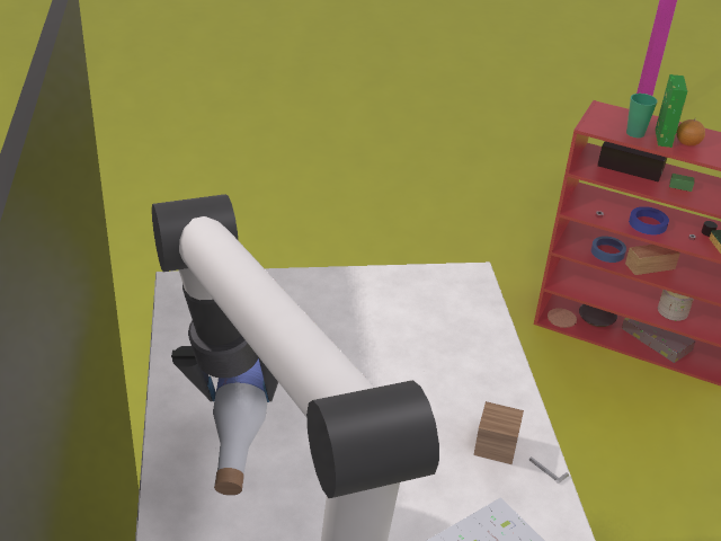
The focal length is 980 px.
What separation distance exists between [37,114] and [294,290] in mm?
663

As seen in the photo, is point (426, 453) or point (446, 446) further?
point (446, 446)

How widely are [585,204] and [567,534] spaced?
5.389 feet

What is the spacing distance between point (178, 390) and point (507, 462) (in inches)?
19.21

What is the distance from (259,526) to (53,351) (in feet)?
1.153

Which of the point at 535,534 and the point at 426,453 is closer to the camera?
the point at 426,453

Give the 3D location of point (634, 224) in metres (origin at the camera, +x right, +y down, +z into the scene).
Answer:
(0.753, -0.125, 2.684)

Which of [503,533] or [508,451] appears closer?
[503,533]

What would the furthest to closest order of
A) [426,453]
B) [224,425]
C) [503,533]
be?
[503,533] > [224,425] > [426,453]

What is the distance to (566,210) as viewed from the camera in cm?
274.9

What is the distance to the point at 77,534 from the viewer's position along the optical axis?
1.238 m

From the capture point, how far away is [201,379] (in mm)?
1079

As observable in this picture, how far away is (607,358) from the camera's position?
112.85 inches

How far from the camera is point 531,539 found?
1.188 metres

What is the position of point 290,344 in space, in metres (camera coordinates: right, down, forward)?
(-0.050, 0.053, 0.700)

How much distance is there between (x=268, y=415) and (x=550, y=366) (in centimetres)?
157.2

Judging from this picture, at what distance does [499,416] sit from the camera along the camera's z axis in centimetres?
135.7

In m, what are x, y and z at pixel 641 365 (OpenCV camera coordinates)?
(0.820, 0.278, 2.851)

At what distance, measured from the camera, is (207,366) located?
1021mm

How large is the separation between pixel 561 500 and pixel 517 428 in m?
0.111

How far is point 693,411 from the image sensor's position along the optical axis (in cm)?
270.8

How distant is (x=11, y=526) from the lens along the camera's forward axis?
887mm

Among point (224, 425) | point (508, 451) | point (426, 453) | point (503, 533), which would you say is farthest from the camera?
point (508, 451)
